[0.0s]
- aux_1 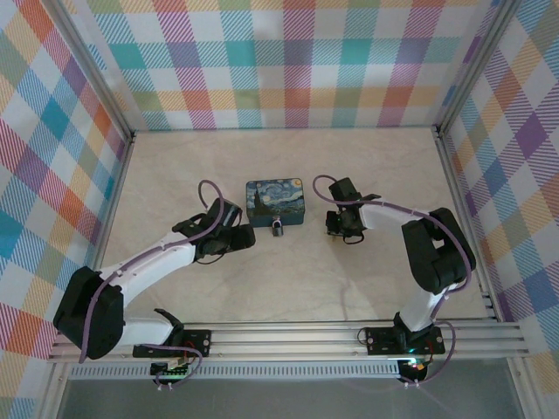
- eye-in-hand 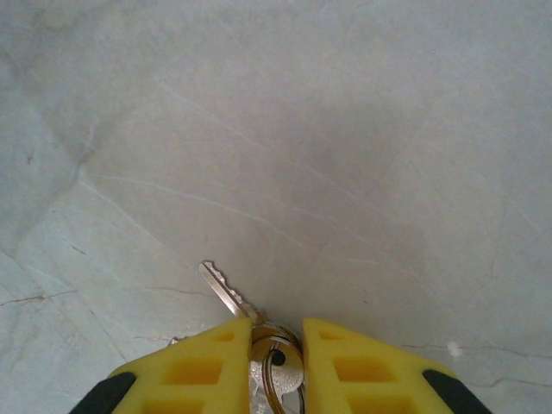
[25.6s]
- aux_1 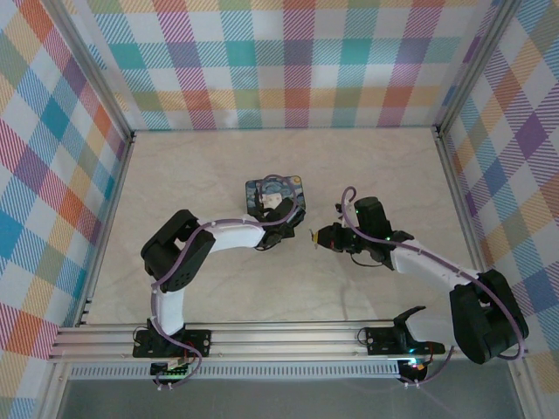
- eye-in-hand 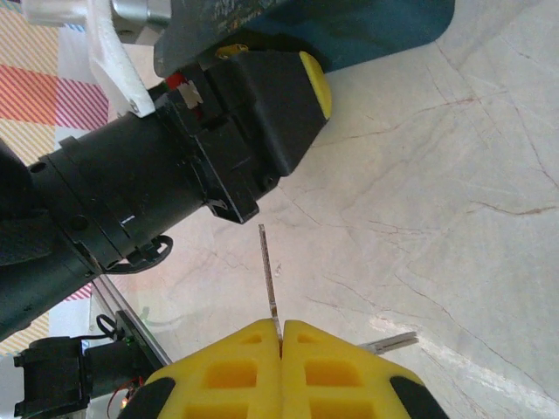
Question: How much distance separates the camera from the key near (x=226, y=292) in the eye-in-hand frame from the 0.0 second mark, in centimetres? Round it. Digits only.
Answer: 10

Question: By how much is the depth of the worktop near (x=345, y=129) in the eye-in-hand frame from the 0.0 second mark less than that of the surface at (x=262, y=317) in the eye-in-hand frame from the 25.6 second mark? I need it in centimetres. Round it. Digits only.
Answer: 18

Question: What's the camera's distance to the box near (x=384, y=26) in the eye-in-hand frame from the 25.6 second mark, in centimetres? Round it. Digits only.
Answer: 15

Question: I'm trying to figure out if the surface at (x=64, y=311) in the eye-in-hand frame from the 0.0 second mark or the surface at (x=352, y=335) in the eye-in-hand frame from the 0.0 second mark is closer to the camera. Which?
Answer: surface at (x=352, y=335) in the eye-in-hand frame from the 0.0 second mark

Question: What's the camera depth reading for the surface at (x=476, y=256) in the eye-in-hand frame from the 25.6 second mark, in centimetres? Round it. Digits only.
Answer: 15

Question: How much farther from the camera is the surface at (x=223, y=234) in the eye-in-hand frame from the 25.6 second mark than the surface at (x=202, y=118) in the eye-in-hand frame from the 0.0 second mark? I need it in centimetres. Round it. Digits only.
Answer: 22

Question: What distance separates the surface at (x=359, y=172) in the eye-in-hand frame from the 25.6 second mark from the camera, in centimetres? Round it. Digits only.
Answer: 19

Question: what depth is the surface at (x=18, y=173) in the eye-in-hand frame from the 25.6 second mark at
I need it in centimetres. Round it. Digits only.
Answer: 10

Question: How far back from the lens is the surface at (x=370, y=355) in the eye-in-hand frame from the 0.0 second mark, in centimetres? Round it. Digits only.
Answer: 7

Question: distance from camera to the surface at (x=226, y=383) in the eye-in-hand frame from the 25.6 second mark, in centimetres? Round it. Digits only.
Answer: 7

